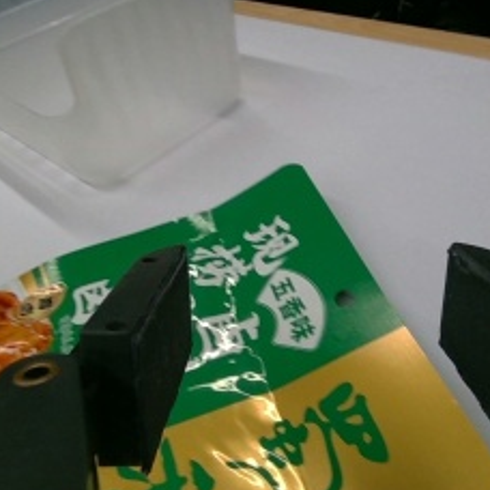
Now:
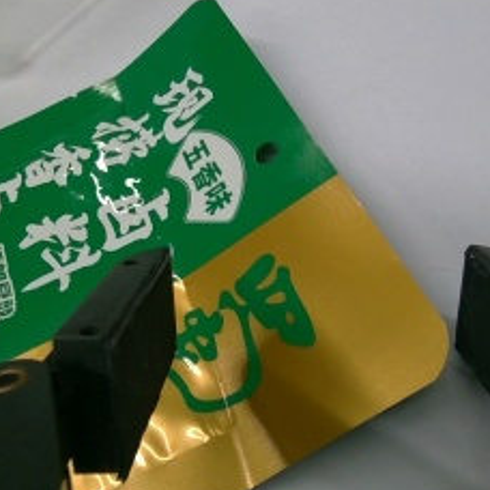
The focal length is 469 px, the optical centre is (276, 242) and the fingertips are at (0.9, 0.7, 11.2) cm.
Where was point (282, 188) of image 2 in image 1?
[357, 329]
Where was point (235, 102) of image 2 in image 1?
[317, 251]
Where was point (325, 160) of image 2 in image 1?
[394, 313]
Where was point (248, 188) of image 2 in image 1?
[328, 324]
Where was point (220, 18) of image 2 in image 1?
[305, 181]
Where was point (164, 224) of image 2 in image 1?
[254, 343]
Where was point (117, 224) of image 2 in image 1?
[213, 337]
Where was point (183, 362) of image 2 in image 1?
[272, 463]
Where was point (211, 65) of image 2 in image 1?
[297, 217]
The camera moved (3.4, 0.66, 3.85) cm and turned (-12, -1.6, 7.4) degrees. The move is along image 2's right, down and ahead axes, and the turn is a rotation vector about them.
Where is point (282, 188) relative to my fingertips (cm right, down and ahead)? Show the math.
Same point in image 1: (357, 329)
Lens distortion: small
Without the rotation = (357, 329) rotated by (12, 1.6, -7.4) degrees = (373, 218)
Shift in x = 373 − 282 = 91 px
Pixels from centre = 373 − 276 = 97 px
Depth = (focal length × move right − pixels from centre × move ahead) ÷ shift = (469 × 3.4 − 97 × 3.85) ÷ 91 = (1594.6 − 373.45) ÷ 91 = 1221.15 ÷ 91 = 13.4 cm
Right of the camera = (x − centre x) × depth ÷ focal length = (282 − 276) × 13.4 ÷ 469 = 0.2 cm
Down from the camera = (y − centre y) × depth ÷ focal length = (188 − 242) × 13.4 ÷ 469 = -1.5 cm
From the fingertips = (right, down, depth) − fingertips = (0.2, -1.5, 13.4) − (0.9, 0.7, 11.2) = (-0.7, -2.2, 2.2) cm
Would closing now pinch that exact spot? no
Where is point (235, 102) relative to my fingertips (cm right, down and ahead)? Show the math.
Same point in image 1: (317, 251)
Lens distortion: small
Without the rotation = (317, 251) rotated by (12, 1.6, -7.4) degrees = (326, 145)
Shift in x = 326 − 235 = 91 px
Pixels from centre = 326 − 276 = 50 px
Depth = (focal length × move right − pixels from centre × move ahead) ÷ shift = (469 × 3.4 − 50 × 3.85) ÷ 91 = (1594.6 − 192.5) ÷ 91 = 1402.1 ÷ 91 = 15.4 cm
Right of the camera = (x − centre x) × depth ÷ focal length = (235 − 276) × 15.4 ÷ 469 = -1.3 cm
Down from the camera = (y − centre y) × depth ÷ focal length = (102 − 242) × 15.4 ÷ 469 = -4.6 cm
From the fingertips = (right, down, depth) − fingertips = (-1.3, -4.6, 15.4) − (0.9, 0.7, 11.2) = (-2.2, -5.3, 4.2) cm
Would closing now pinch that exact spot? no
